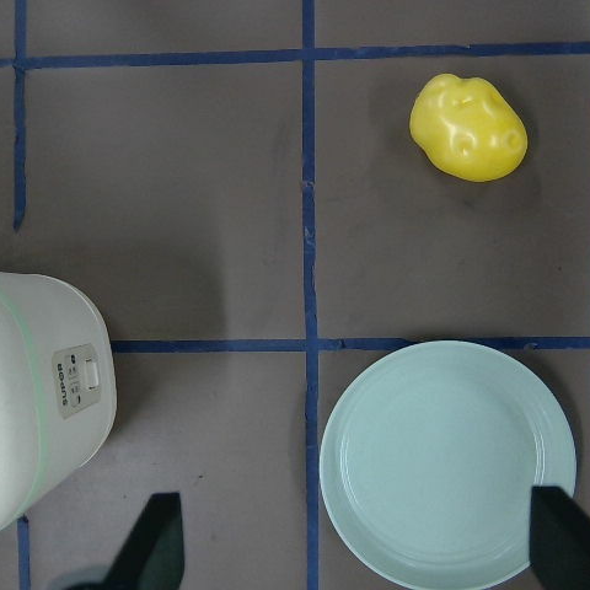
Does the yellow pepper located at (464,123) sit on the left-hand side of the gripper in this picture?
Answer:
No
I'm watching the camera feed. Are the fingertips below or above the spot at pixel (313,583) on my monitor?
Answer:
Above
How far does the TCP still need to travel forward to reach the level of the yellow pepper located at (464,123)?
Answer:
28.1 cm
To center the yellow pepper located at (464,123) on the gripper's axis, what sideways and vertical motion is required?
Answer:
Right: 10.3 cm, then up: 16.2 cm
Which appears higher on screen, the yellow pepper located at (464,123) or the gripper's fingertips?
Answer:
The yellow pepper located at (464,123)
